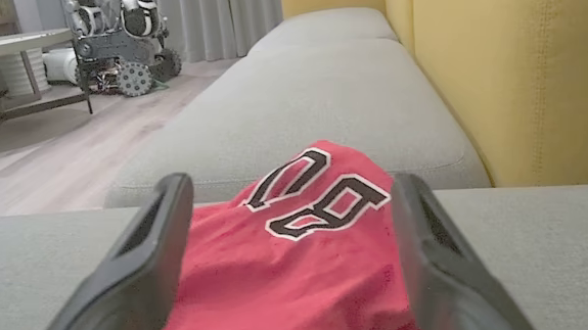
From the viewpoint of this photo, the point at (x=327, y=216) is 0.27 m away.
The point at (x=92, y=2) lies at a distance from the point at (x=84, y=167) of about 2.21 m.
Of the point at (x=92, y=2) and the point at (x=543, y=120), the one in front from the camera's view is the point at (x=543, y=120).
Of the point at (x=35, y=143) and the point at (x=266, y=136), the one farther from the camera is the point at (x=35, y=143).
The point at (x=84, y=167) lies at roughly 1.87 m from the camera.
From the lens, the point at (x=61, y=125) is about 2.51 m away.
